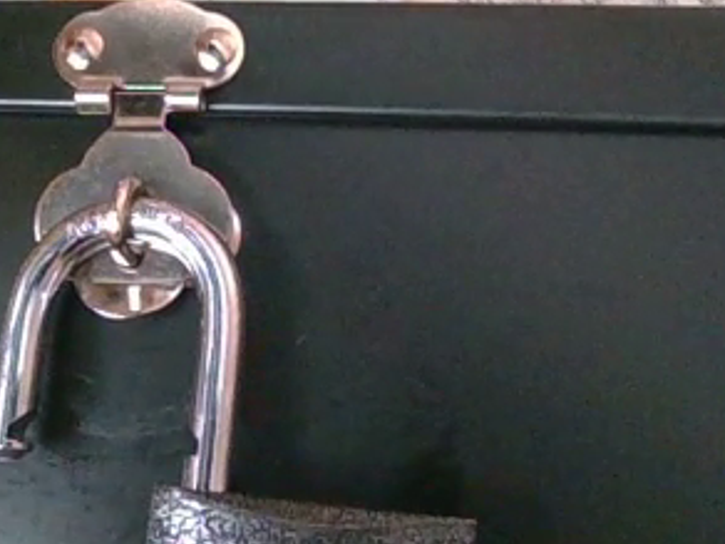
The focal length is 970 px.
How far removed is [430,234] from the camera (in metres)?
0.11

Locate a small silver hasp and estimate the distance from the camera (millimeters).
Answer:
(145, 53), 111 millimeters

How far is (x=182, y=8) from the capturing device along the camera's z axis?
0.371 feet

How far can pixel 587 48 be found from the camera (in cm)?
11.2

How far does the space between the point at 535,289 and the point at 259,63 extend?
0.133ft

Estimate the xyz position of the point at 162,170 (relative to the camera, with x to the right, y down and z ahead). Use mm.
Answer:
(-22, -11, 107)

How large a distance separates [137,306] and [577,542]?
0.170 feet

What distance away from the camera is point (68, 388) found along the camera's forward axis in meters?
0.10

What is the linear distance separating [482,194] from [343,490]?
3.6 cm

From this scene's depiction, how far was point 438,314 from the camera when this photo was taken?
4.14 inches

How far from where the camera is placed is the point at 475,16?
0.371 feet

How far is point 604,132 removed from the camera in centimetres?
11.1

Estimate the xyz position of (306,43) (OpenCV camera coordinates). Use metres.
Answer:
(-0.007, -0.027, 0.113)

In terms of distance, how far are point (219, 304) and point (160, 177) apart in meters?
0.02

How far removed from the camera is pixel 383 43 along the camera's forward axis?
113 mm
